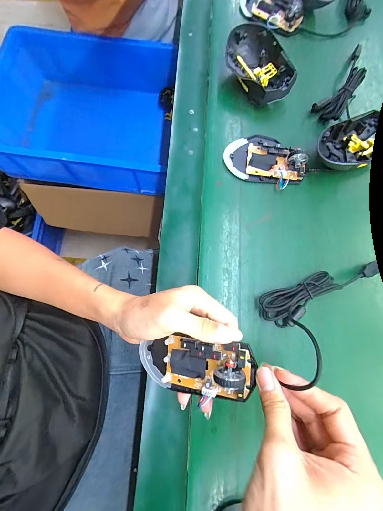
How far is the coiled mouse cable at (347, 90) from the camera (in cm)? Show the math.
Edge pixels: (361, 46), (311, 114)
Physical size ≈ 12.5 cm
Size in the image = √((361 − 311)² + (114 − 46)²) = 84 px
Focal length ≈ 230 px
Distance from the camera = focal length × physical size ÷ size in the image = 230 × 12.5 ÷ 84 = 34.2 cm
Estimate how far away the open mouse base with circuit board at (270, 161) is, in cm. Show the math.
Edge pixels: (223, 152), (306, 172)
Physical size ≈ 11.6 cm
Size in the image = √((306 − 223)² + (172 − 152)²) = 85 px
Distance from the camera = focal length × physical size ÷ size in the image = 230 × 11.6 ÷ 85 = 31.4 cm
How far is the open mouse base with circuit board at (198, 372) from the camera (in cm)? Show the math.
Edge pixels: (139, 358), (255, 374)
Physical size ≈ 10.8 cm
Size in the image = √((255 − 139)² + (374 − 358)²) = 117 px
Distance from the camera = focal length × physical size ÷ size in the image = 230 × 10.8 ÷ 117 = 21.2 cm
